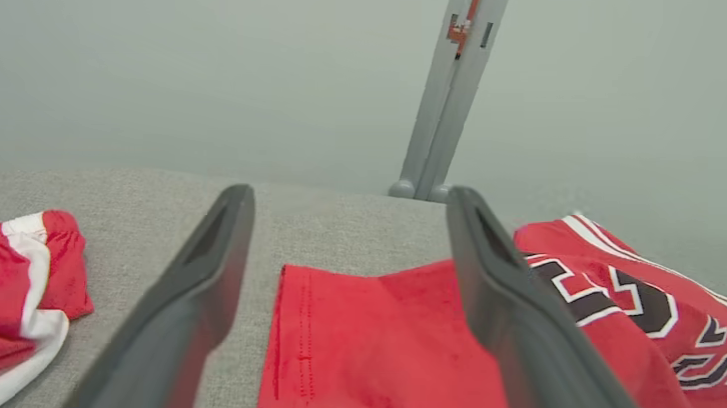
<question>Please identify which of the point at (640, 387) and the point at (287, 139) is nearest the camera.</question>
<answer>point at (640, 387)</answer>
<question>Where along the depth axis is the point at (194, 88), counting from the camera (cm)? No need to be exact. Leave out the unit.</question>
<answer>67</answer>
<question>What is the Euclidean distance between the point at (93, 10) and the point at (194, 88) (cm)? No need to be exact. Leave out the unit.</question>
<answer>16</answer>
<question>What's farther from the viewpoint: the point at (93, 10) or the point at (632, 76)?</question>
<answer>point at (632, 76)</answer>
<question>Estimate the camera's range to the point at (120, 77). Give it in cm. No need to be exact. Leave out the unit.</question>
<answer>65</answer>
<question>What's the depth of the point at (649, 42) in this frame (cm)? No need to be exact. Leave out the unit.</question>
<answer>71</answer>
